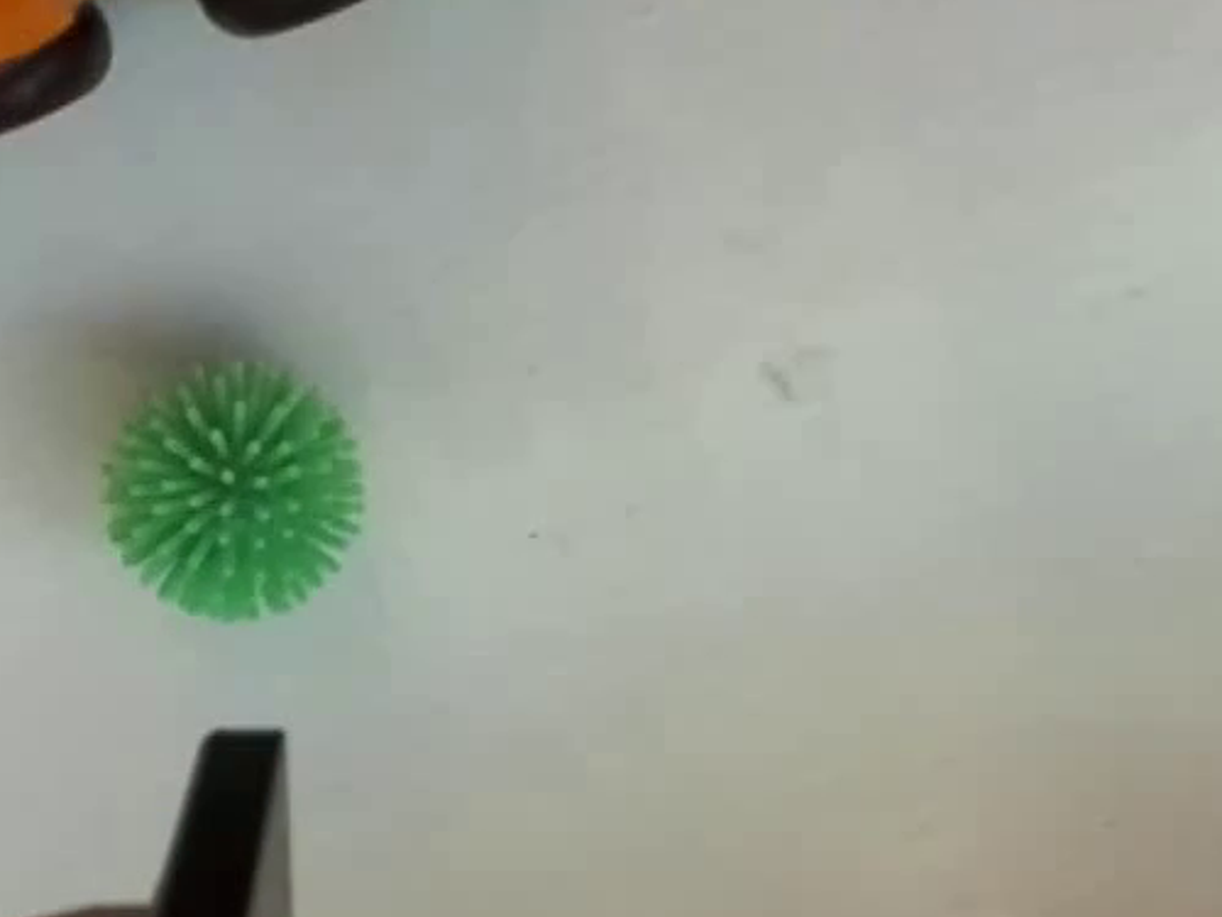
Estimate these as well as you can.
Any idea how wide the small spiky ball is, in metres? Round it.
approximately 0.04 metres

